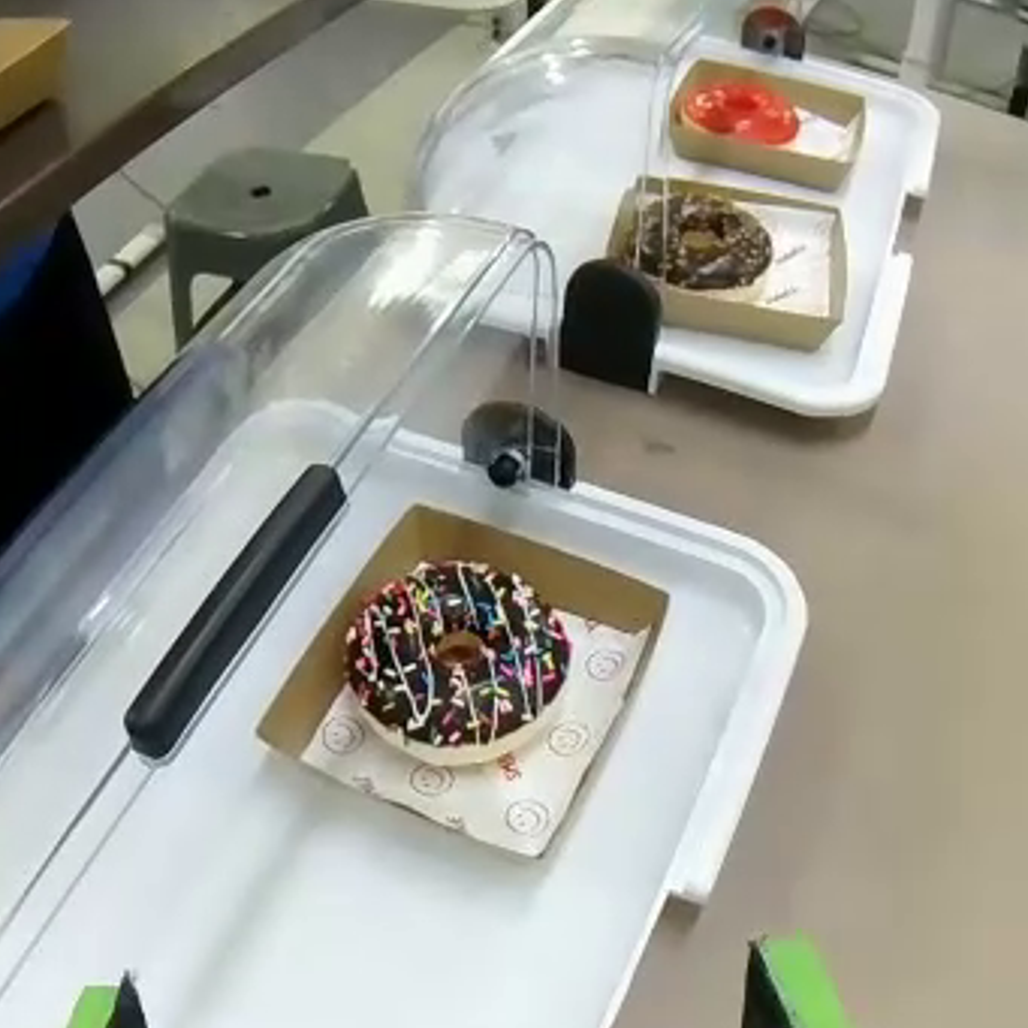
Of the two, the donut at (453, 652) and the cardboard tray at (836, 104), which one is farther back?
cardboard tray
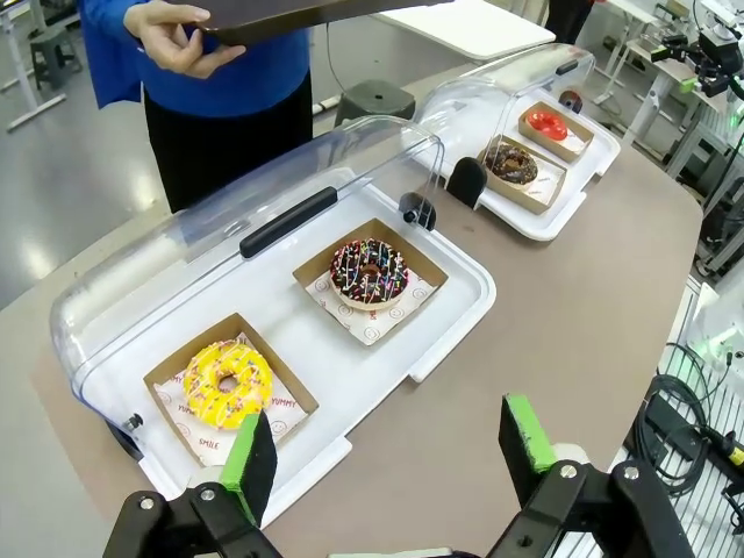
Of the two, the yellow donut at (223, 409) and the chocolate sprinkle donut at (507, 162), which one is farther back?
chocolate sprinkle donut
